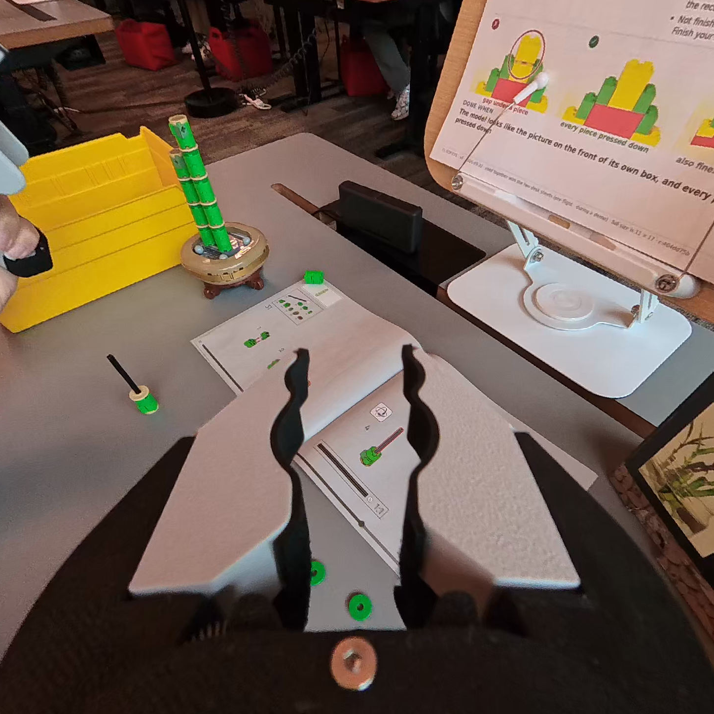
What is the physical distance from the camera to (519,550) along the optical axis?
6.5 centimetres

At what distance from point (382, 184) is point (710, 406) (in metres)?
0.573

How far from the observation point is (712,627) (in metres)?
0.239

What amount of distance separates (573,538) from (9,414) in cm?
50.6

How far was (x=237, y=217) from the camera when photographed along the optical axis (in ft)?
2.078

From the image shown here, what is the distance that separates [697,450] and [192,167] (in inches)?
18.52

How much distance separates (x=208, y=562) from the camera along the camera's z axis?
0.210 ft

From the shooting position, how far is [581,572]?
2.42 inches

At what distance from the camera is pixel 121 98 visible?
335.7 centimetres

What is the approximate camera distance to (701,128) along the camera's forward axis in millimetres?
253

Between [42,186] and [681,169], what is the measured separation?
0.721m

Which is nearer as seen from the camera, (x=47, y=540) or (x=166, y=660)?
(x=166, y=660)

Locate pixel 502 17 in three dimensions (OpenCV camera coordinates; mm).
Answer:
(114, -263, 334)

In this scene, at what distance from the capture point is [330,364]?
40.7cm

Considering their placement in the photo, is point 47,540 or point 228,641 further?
point 47,540

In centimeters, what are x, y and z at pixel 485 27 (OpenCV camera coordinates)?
(10.4, -26.5, 34.5)

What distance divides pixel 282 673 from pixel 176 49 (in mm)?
5464

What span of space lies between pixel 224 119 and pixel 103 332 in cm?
306.0

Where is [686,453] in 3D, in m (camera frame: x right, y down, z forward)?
(0.209, 0.063, 0.245)

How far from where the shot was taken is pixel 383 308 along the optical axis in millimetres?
473
